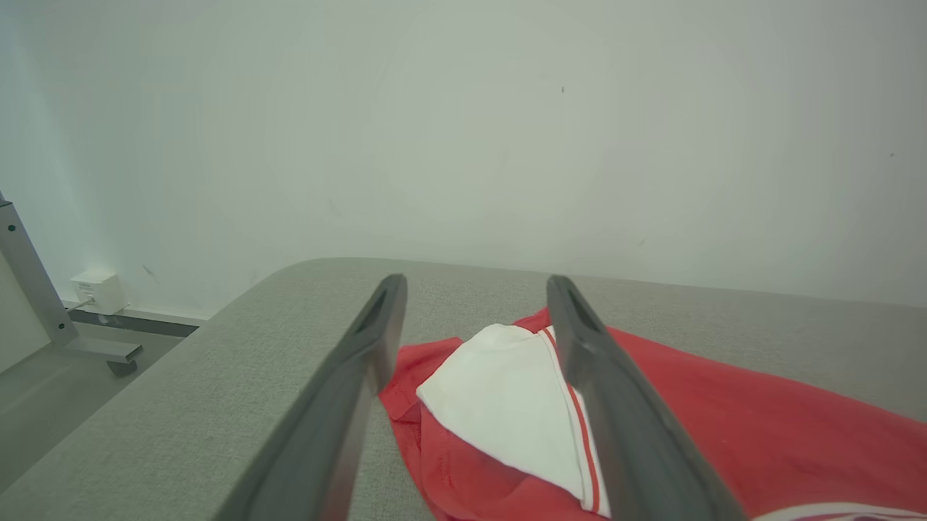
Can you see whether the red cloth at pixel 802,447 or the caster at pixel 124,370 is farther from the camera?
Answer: the caster
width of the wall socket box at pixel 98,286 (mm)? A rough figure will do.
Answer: 98 mm
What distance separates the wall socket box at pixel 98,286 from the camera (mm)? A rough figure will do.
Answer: 758 mm
